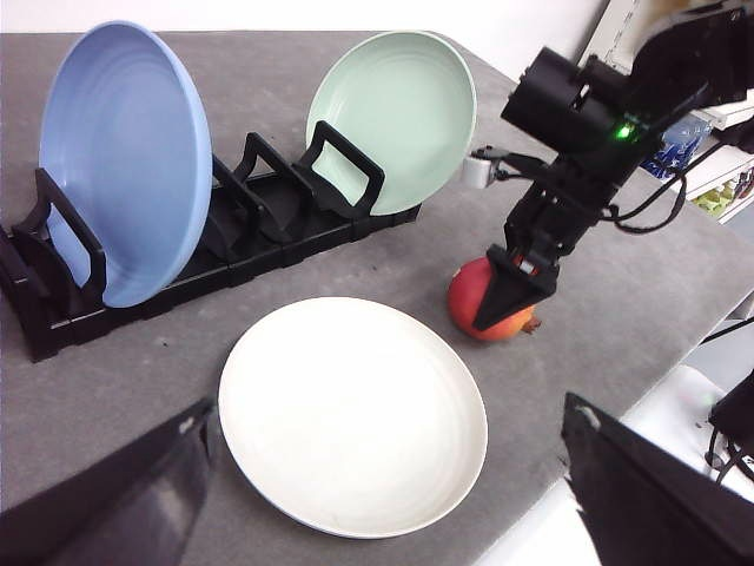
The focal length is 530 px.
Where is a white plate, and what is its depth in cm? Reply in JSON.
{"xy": [355, 419], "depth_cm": 41.8}
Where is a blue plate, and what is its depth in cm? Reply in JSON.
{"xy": [124, 144], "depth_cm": 42.2}
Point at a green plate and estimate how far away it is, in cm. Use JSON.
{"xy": [398, 94], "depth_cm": 60.7}
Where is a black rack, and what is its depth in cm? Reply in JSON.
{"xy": [278, 223], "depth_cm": 54.2}
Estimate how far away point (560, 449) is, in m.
0.460
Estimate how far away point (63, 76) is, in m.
0.422
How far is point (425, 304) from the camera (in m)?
0.540
